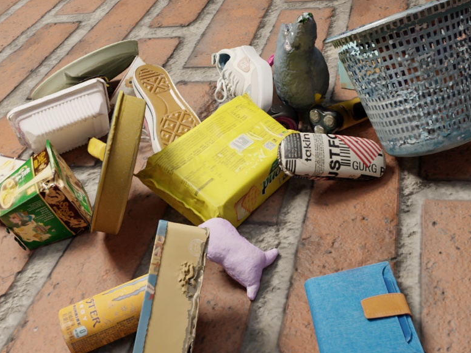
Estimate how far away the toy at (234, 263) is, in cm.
70.5
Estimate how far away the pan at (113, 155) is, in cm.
84.2
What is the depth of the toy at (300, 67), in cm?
93.6
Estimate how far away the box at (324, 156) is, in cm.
79.5
